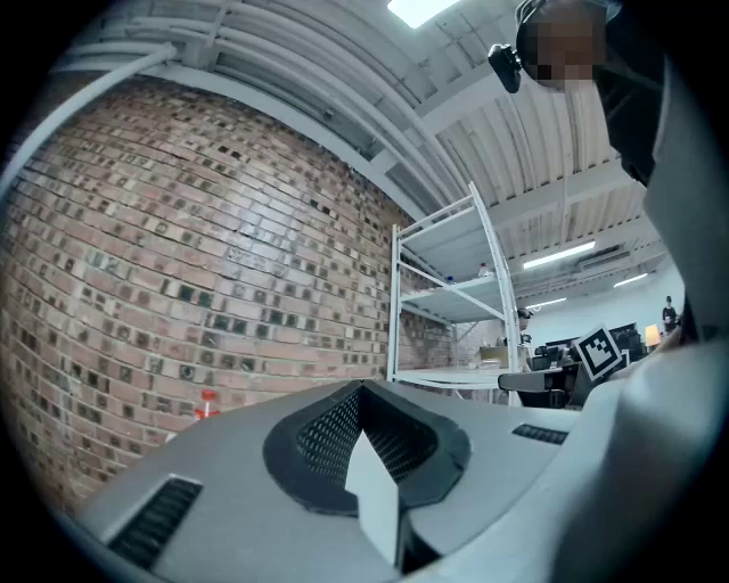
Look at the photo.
Do you think the spot at 226,388 or the spot at 455,175 is closer to the camera? Answer: The spot at 226,388
Find the depth of the spot at 485,351. Roughly is fine. Answer: 101 cm
Which is closer: the spot at 475,233, the spot at 452,274? Answer: The spot at 475,233
depth from camera for the spot at 333,170
Roughly is fine. Answer: 101 cm
depth of the spot at 343,137
Roughly is fine. Answer: 143 cm
